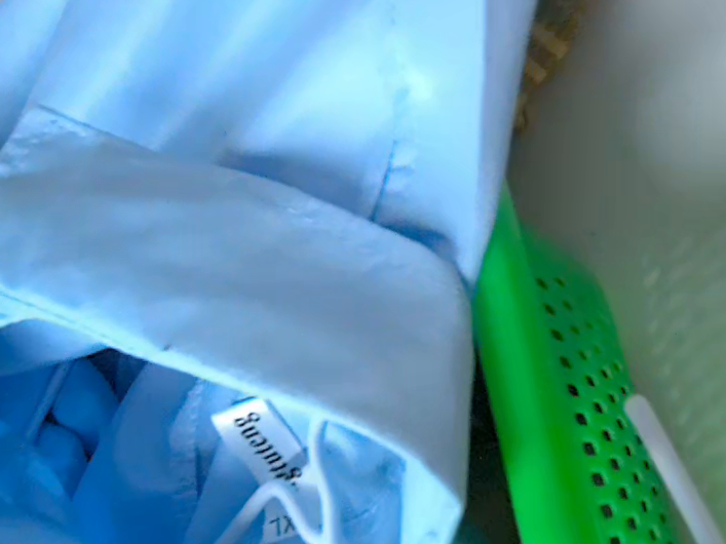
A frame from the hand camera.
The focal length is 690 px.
Query: The point at (x=216, y=323) or the point at (x=345, y=39): which one is farther away from the camera?
Result: the point at (x=345, y=39)
Query: Identify whichever of the green basket located at (x=578, y=451) and the point at (x=269, y=139) lies farther from the camera.
Result: the point at (x=269, y=139)
Query: Which would the camera see as farther away: the point at (x=201, y=251) or the point at (x=18, y=176)?
Result: the point at (x=18, y=176)
Query: In this picture, how far from the camera is the point at (x=383, y=31)? Report lengths in cm.
Result: 15.5 cm
Query: Q: distance between the point at (x=216, y=323) and the green basket located at (x=578, y=451)? Report lengths in cm.
Result: 7.0 cm
